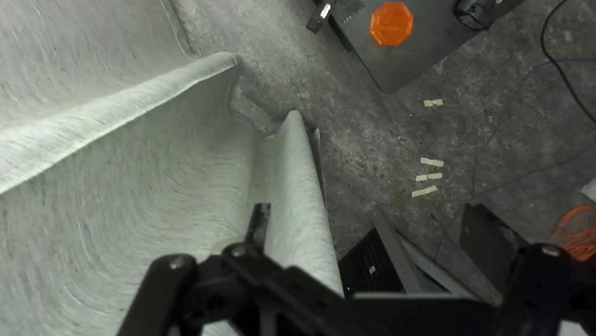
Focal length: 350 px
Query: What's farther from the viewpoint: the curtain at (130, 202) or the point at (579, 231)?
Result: point at (579, 231)
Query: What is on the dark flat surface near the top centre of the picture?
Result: It is a bright orange, faceted object with a roughly round outline.
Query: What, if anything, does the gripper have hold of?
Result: Nothing that can be seen.
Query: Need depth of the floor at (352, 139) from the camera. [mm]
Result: 1599
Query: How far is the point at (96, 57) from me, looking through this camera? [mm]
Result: 734
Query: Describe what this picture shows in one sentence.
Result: A black gripper is seen from above a stained grey concrete floor, with a large pale grey draped fabric on the left, a dark flat surface holding an orange object at the top, and small strips of pale tape and some cables on the right.
